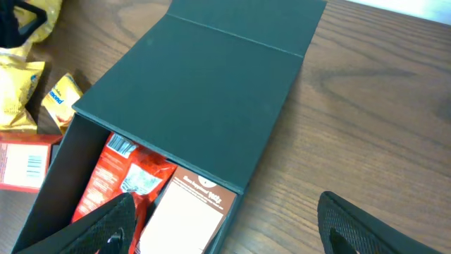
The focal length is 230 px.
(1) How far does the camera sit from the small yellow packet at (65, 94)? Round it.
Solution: That's 12 inches.
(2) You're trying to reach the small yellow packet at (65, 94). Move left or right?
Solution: Left, no doubt.
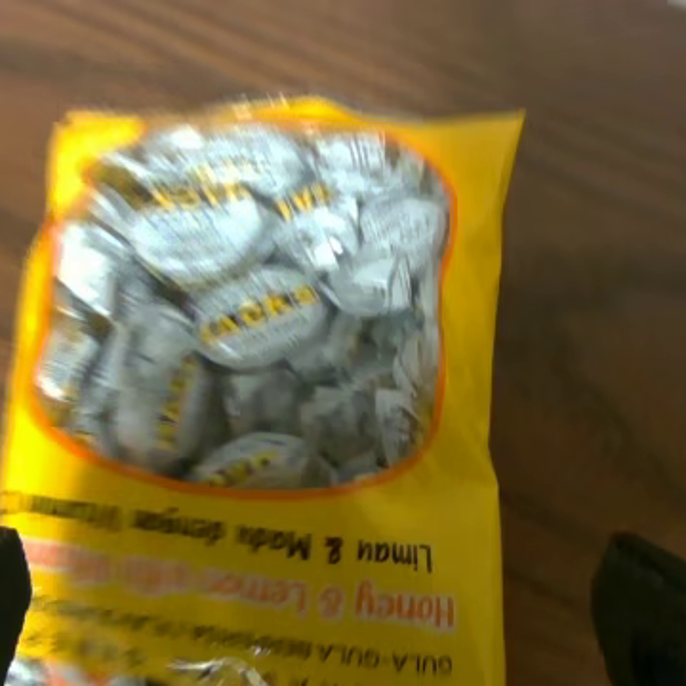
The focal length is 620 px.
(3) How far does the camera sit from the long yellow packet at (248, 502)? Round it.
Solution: That's 4 inches.
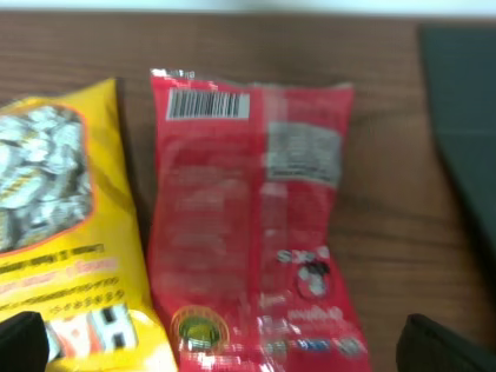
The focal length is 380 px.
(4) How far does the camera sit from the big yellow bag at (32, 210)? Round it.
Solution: That's 7 inches.
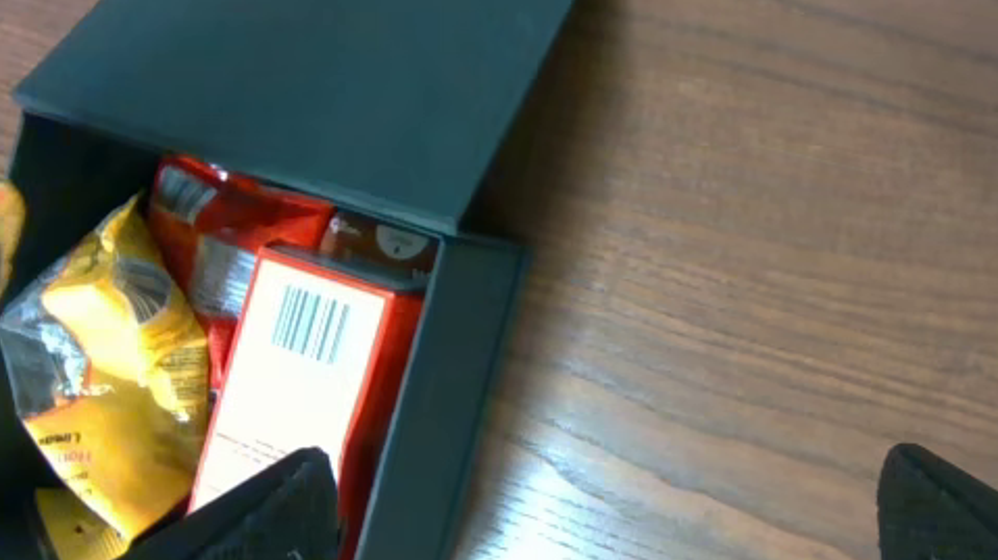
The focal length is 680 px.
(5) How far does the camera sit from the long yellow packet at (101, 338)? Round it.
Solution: That's 10 inches.
